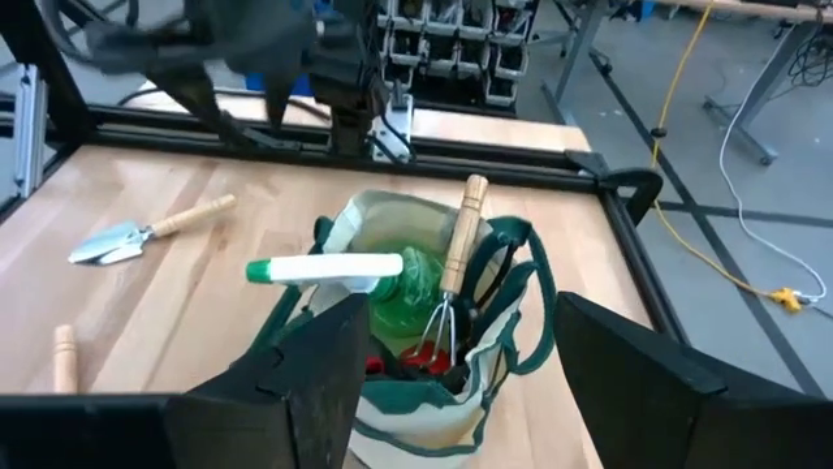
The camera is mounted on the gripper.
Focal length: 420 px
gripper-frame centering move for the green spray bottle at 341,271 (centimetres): left: 6, then down: 5
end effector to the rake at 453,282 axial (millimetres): 192
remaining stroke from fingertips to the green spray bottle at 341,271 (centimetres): 13
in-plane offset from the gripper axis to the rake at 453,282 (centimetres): right: 2, then down: 9
